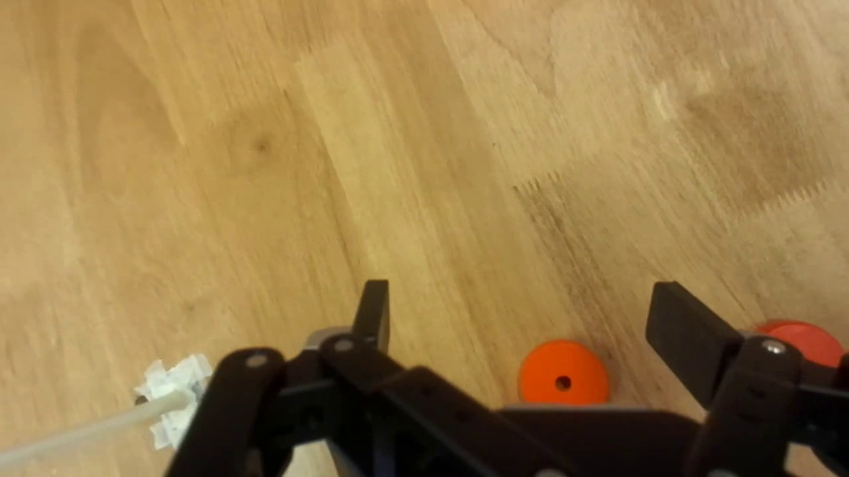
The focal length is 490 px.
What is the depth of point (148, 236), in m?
0.266
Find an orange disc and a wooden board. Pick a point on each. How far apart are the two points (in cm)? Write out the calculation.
Orange disc: pixel (561, 373), depth ≈ 21.3 cm
Wooden board: pixel (526, 156), depth ≈ 23.3 cm
Difference across the image ≈ 9.9 cm
Depth difference = 23.3 - 21.3 = 2.0 cm
Total distance = √(difference across the image² + depth difference²) = √(9.9² + 2.0²) = 10.1 cm
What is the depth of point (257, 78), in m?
0.264
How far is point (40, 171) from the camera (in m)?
0.283
